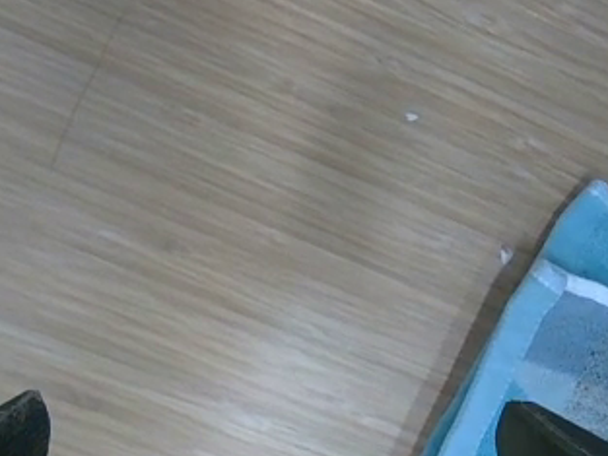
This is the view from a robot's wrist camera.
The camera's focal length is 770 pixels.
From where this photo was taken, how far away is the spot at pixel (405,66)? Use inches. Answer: 11.0 inches, roughly.
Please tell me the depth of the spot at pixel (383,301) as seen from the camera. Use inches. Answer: Approximately 11.4 inches.
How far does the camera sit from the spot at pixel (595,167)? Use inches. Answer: That's 11.3 inches.
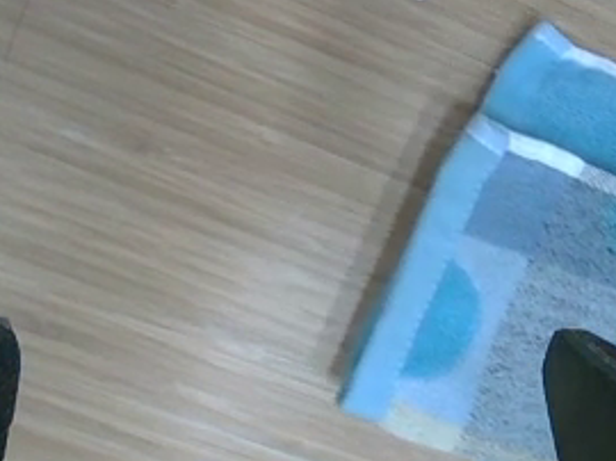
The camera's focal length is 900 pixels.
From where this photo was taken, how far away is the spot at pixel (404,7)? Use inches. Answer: 11.1 inches, roughly.
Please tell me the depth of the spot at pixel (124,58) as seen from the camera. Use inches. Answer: Approximately 11.0 inches.
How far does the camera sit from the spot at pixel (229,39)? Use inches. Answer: That's 11.0 inches.
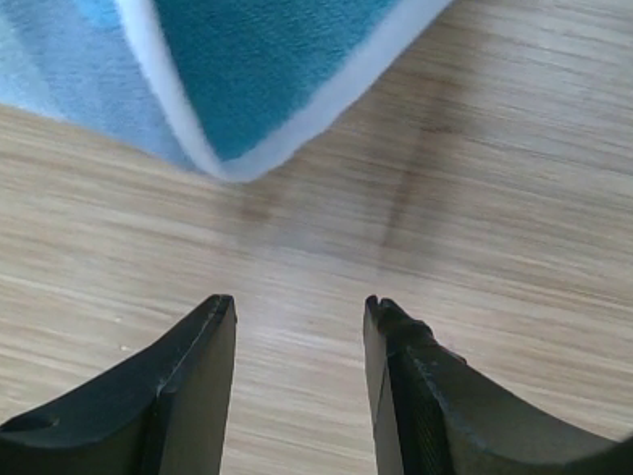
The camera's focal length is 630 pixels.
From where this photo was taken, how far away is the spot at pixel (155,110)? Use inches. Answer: 4.2 inches, roughly.
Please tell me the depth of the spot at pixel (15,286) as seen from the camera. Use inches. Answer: Approximately 7.2 inches.
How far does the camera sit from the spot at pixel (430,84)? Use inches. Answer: That's 5.0 inches.
